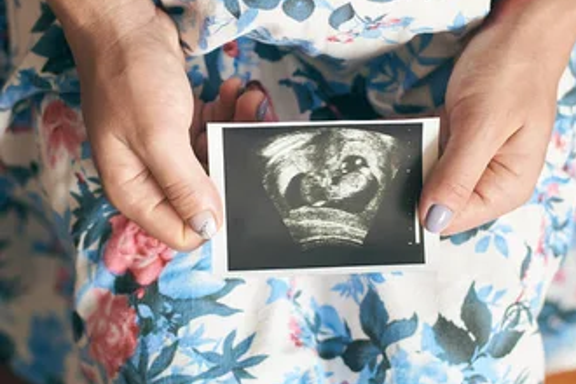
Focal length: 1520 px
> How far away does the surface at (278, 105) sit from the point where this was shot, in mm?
806 millimeters
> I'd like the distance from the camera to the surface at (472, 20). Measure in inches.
29.6 inches
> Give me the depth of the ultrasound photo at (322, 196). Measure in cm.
73.8 centimeters
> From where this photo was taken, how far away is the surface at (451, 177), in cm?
72.7 centimeters
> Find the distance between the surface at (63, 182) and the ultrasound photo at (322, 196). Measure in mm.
148 millimeters
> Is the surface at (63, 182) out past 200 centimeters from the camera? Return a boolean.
false
